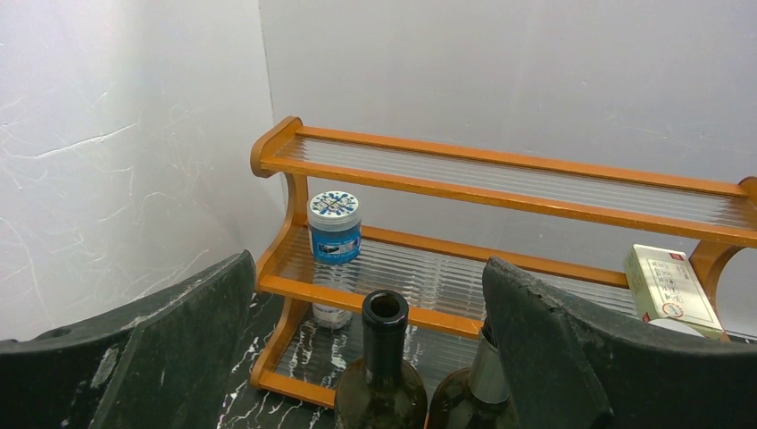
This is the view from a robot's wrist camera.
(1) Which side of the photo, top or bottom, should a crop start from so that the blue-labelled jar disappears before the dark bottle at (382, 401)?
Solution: Top
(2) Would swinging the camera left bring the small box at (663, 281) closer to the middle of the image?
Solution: No
